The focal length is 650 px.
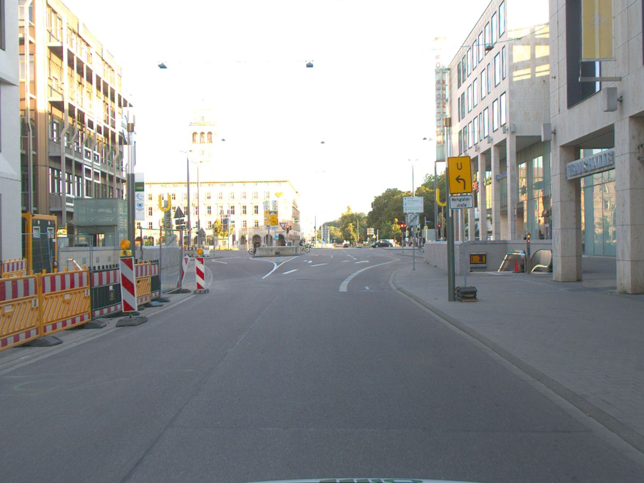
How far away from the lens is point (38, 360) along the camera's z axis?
8.97 metres

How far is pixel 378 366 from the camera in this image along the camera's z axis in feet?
26.1

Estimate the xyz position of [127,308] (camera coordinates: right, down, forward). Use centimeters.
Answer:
(-387, 127, 1301)

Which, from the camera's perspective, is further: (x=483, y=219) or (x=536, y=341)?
(x=483, y=219)

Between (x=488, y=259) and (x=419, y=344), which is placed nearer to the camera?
(x=419, y=344)

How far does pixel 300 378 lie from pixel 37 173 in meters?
47.8

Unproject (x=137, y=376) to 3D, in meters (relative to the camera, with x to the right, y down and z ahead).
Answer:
(-2.09, 1.45, 7.41)

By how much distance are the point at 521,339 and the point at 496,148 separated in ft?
160

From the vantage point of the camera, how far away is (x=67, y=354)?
938cm

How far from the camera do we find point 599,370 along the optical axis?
24.4 feet

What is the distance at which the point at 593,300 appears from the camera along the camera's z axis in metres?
14.8

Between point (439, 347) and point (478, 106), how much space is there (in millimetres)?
55435

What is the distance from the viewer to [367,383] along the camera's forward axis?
22.8 ft

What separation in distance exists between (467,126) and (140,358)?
6190cm

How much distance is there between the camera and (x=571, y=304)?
1415 centimetres

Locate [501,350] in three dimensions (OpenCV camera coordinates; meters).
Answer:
(2.50, 1.45, 9.01)

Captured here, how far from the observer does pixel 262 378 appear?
7142 millimetres

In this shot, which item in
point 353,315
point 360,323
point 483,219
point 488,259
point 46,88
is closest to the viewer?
point 360,323

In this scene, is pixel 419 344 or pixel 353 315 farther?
pixel 353 315

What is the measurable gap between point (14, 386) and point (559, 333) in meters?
7.67

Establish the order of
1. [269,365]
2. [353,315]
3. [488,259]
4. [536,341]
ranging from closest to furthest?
[269,365] → [536,341] → [353,315] → [488,259]

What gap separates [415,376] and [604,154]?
13087mm

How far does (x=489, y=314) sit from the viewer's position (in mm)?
13026
